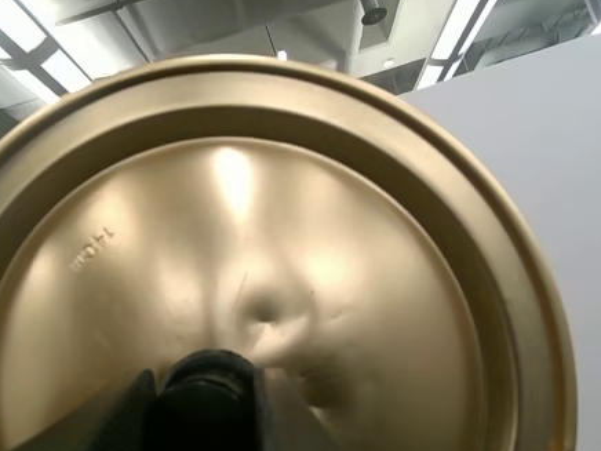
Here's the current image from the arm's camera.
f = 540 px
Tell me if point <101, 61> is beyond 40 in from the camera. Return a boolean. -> True
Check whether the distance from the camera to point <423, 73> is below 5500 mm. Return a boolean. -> True
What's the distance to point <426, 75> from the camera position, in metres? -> 3.245 m or so.
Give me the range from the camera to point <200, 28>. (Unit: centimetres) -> Roughly 227.6 cm from the viewpoint.
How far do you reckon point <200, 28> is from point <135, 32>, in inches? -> Estimated: 10.6 in.
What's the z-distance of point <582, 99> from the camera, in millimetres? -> About 382 mm.
